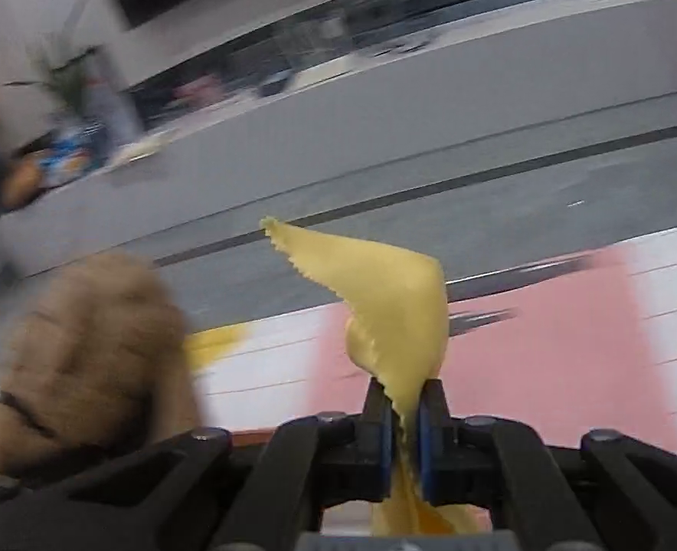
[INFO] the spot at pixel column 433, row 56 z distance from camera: 1.43m
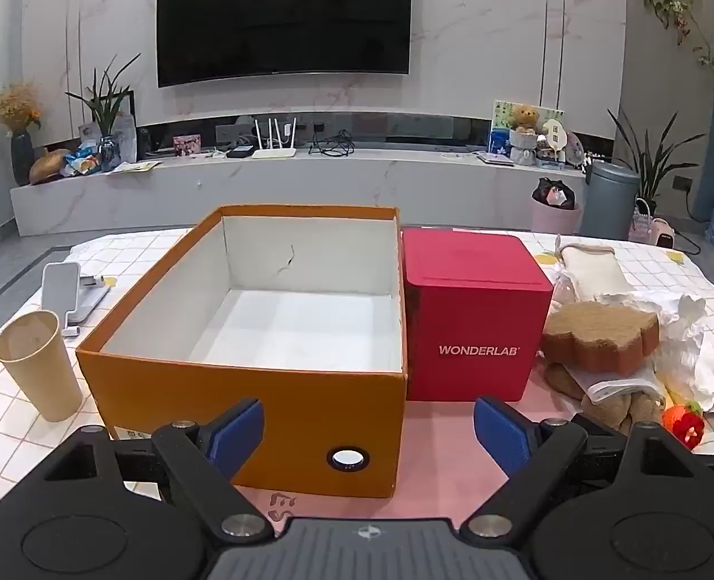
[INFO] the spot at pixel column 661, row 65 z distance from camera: 1.59m
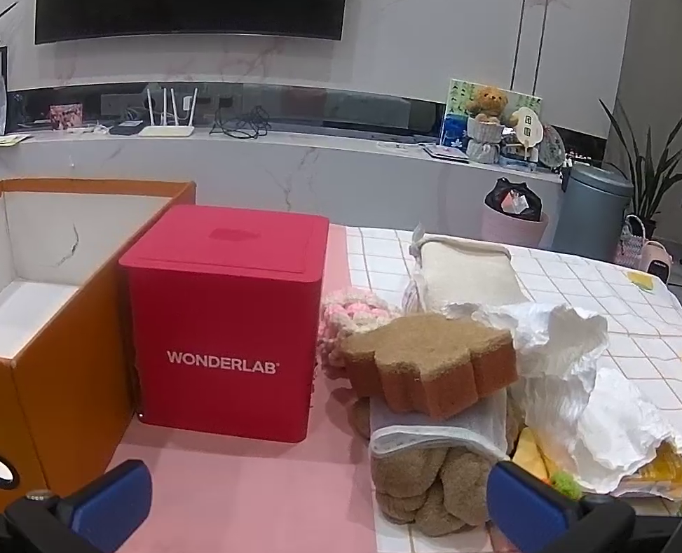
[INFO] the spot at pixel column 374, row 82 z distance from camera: 1.87m
